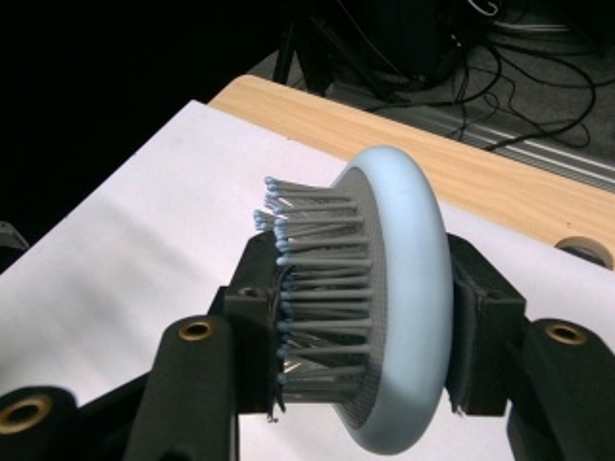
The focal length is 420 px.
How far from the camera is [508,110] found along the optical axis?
136.7 centimetres

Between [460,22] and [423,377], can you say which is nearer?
[423,377]

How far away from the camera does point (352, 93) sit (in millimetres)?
1615

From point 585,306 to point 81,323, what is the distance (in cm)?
49.1

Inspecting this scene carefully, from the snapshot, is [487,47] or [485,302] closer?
[485,302]

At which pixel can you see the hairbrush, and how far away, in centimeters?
[391, 296], 7.8 centimeters

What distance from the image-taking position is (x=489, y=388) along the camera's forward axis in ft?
0.253

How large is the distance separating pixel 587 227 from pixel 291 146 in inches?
13.14

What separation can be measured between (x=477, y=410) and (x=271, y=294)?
1.75 inches

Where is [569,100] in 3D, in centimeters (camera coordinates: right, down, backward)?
(84.3, -41.7, -132.1)

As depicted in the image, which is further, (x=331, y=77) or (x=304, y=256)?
(x=331, y=77)

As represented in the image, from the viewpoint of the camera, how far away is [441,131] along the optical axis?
54.82 inches

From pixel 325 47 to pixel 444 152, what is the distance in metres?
1.175

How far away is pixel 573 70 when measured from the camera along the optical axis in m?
1.387

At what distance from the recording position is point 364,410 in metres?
0.084

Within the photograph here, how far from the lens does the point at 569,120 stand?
1.281 meters

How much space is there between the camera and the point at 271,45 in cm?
154.0

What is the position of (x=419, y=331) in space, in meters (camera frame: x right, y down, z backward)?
(0.020, 0.018, -0.075)
